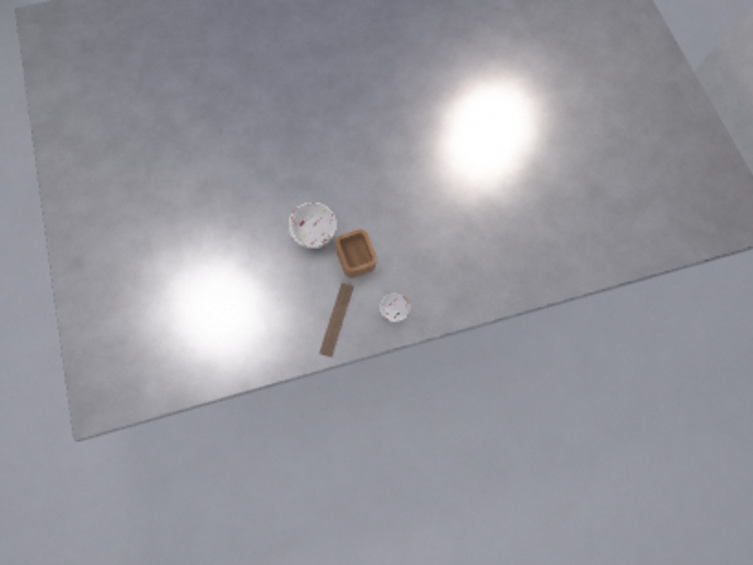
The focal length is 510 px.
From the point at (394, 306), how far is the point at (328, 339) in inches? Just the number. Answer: 6
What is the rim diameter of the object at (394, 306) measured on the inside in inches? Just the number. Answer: 2
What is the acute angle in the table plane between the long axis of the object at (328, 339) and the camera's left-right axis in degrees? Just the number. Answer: 74
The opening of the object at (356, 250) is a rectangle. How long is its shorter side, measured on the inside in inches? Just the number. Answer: 2
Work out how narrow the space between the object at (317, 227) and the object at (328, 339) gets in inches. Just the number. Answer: 3
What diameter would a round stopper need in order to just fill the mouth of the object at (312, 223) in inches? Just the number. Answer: 4
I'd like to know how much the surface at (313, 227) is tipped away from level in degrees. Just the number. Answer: 2
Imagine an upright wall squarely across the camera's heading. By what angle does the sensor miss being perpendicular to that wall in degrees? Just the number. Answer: 19
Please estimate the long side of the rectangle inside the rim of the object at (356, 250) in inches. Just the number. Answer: 3
